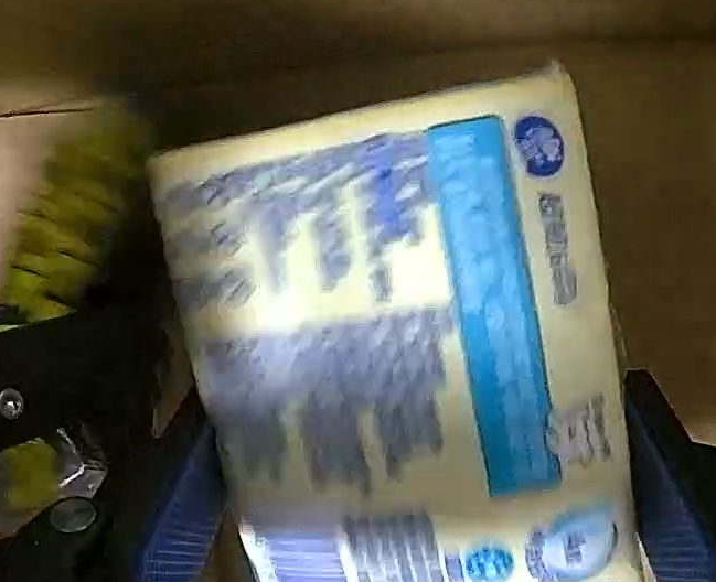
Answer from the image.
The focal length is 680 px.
Which is at less depth: the spot at pixel x=324, y=288 or the spot at pixel x=241, y=103? Reply in plain English.
Answer: I'd say the spot at pixel x=324, y=288.
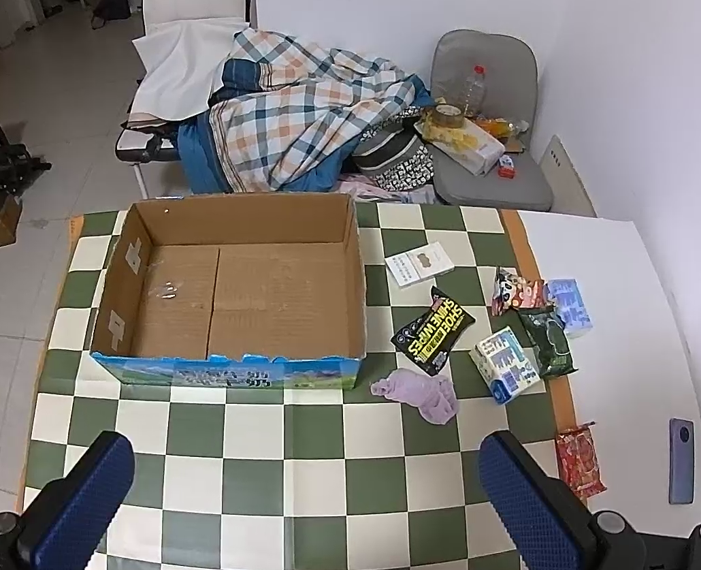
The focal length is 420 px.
Which is at less depth: the black wipes pack at x=433, y=329 or the spot at pixel x=447, y=538? Reply in plain English.
Answer: I'd say the spot at pixel x=447, y=538.
